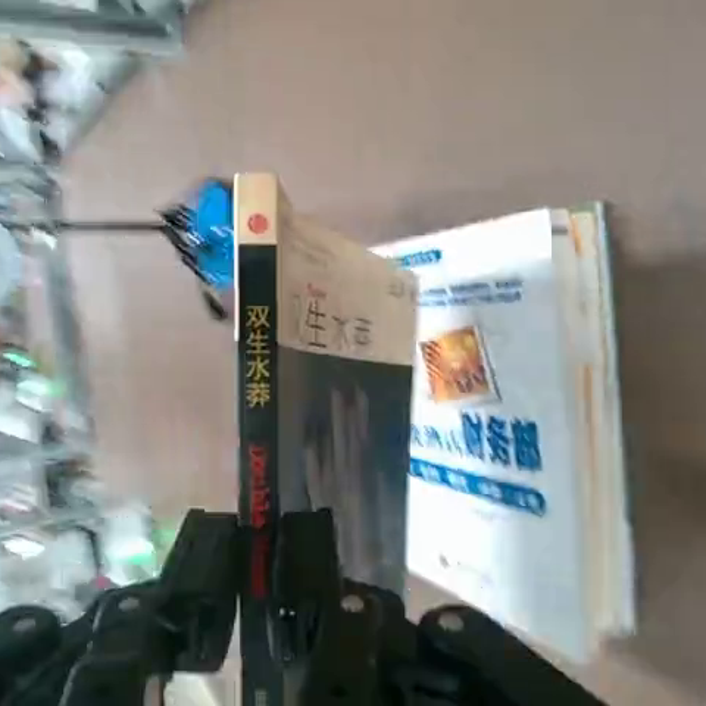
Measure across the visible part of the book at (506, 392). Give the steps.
True span ≈ 24.2 cm
Edges: (488, 220), (533, 640)
Span in the image = √((533 - 488)² + (640 - 220)²) = 422 px
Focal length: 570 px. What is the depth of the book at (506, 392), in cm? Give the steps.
Depth = focal length × true span / span in the image = 570 × 24.2 / 422 = 32.7 cm
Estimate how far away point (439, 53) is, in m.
0.379
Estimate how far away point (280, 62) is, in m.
0.555
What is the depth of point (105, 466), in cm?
181.0
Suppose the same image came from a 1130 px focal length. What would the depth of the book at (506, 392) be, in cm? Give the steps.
Depth = focal length × true span / span in the image = 1130 × 24.2 / 422 = 64.8 cm
